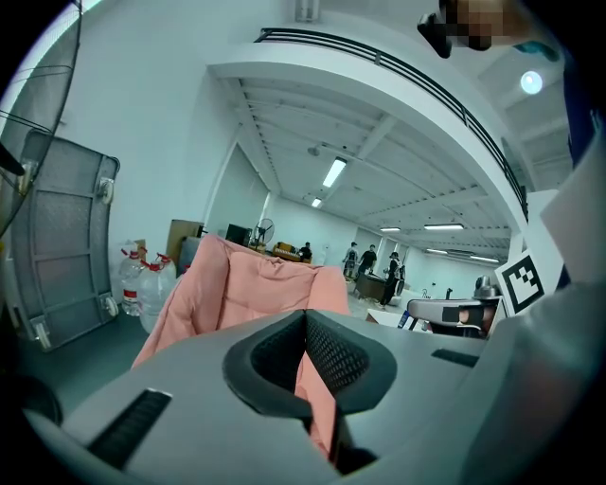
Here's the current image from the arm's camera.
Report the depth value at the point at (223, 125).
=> 1.58 meters
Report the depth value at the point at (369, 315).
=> 1.33 meters
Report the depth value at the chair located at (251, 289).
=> 0.54 meters
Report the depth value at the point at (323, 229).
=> 5.15 meters
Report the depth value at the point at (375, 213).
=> 4.93 meters
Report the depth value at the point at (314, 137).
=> 2.22 meters
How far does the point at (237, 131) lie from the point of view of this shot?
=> 1.95 meters
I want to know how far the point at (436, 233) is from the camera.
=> 3.99 meters
